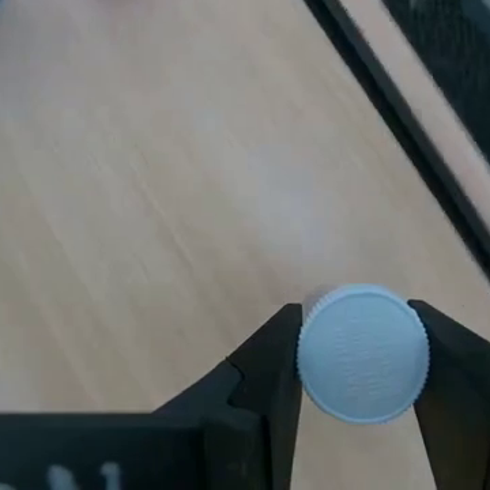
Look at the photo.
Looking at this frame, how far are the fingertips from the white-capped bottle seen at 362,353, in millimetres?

Looks like 27 millimetres.

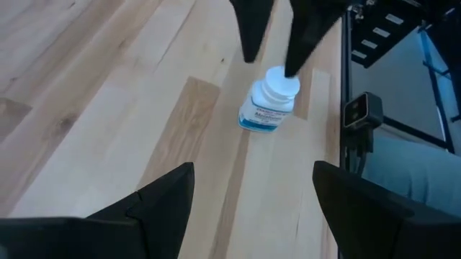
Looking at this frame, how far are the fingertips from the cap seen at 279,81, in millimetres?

Looks like 153 millimetres.

